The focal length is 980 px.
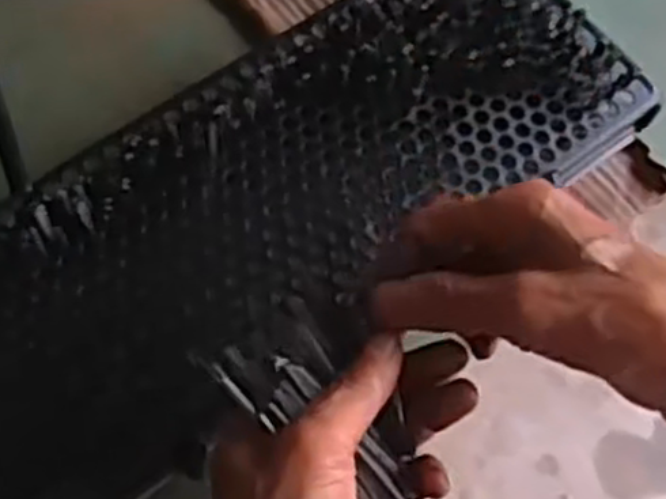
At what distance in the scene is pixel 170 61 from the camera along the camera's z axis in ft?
1.818

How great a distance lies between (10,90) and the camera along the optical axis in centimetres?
54.3

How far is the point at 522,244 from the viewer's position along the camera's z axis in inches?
14.71

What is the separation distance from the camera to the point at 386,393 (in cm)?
37.9

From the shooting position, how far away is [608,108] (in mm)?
514

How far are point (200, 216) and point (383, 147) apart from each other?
0.099 meters

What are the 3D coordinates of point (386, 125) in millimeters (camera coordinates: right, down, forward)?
(27, -63, 498)

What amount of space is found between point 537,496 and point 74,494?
81.1 cm

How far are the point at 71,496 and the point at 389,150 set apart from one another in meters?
0.219

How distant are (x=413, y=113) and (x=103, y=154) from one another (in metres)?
0.159

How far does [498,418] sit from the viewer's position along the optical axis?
3.721 feet

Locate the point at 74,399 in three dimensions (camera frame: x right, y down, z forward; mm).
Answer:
(-113, 65, 428)

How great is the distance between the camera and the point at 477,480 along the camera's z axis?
109.7 cm

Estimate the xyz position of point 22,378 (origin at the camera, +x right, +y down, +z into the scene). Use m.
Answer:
(-0.135, 0.056, 0.421)

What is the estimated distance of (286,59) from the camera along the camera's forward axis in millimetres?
482

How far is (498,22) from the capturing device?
1.687ft
